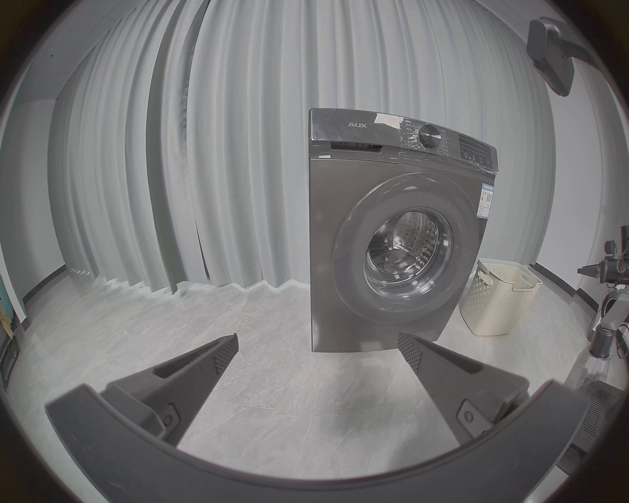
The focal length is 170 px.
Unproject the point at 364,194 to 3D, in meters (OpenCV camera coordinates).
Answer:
(0.129, -0.140, 0.402)

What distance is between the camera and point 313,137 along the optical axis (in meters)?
0.34

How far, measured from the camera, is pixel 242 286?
3.691 ft

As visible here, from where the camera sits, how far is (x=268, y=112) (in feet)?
2.43

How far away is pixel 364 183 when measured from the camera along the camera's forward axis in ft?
1.28

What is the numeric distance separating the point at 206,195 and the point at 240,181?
230 mm

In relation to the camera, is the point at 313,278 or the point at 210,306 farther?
the point at 210,306

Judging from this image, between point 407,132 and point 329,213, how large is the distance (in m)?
0.28

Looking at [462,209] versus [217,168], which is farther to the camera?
[217,168]

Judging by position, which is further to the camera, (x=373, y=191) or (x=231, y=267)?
(x=231, y=267)

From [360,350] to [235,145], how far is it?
1.21m

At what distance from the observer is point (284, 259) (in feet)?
3.74

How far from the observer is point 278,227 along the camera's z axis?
1.04 meters

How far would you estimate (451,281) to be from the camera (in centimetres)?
50.6

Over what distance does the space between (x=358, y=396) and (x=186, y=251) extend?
1.29 meters

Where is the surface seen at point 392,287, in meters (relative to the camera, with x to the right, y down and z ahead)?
(0.289, 0.131, 0.578)

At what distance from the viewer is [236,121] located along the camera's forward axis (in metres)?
0.75
